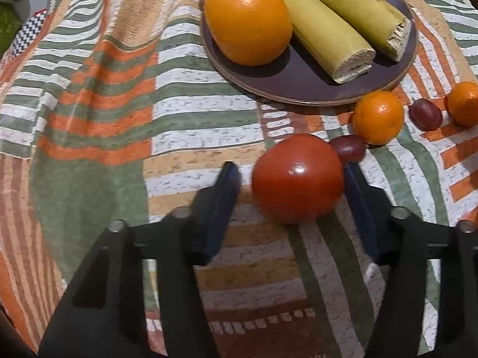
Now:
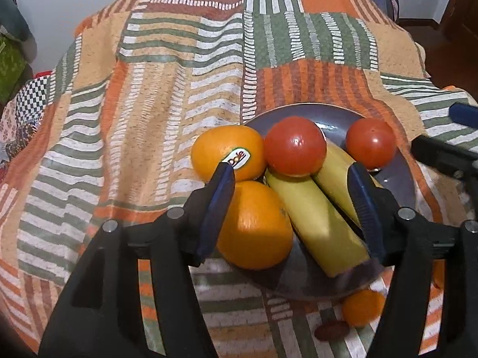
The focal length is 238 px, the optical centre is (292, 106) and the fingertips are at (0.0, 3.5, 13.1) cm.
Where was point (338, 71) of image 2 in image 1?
out of view
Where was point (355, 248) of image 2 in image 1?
[357, 37]
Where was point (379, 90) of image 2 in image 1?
out of view
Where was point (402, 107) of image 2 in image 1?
out of view
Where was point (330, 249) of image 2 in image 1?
[332, 35]
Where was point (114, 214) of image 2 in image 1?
[106, 49]
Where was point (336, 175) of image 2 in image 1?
out of view
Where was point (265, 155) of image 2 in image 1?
out of view
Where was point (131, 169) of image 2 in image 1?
[130, 12]
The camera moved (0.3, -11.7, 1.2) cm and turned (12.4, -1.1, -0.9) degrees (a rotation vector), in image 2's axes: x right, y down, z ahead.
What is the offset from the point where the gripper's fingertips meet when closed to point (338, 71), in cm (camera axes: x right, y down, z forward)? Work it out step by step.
Same point in image 1: out of view, so can't triangulate
Depth: about 33.3 cm
Right of the camera: about 6.5 cm
Down from the camera: about -5.1 cm
From the fingertips = (right, down, depth) - fingertips = (6.5, -5.1, 33.3) - (0.0, 3.5, 13.1) = (6.5, -8.6, 20.2) cm
Would closing now pinch that exact spot? no
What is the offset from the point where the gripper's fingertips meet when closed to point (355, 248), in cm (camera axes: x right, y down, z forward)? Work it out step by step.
Same point in image 1: (357, 37)
Lens distortion: too large to triangulate
Depth: about 14.8 cm
Right of the camera: about 4.6 cm
Down from the camera: about 10.5 cm
From the fingertips = (right, down, depth) - fingertips = (4.6, 10.5, 14.8) - (0.0, 3.5, 13.1) = (4.6, 7.0, 1.7) cm
Would closing now pinch that exact spot? no
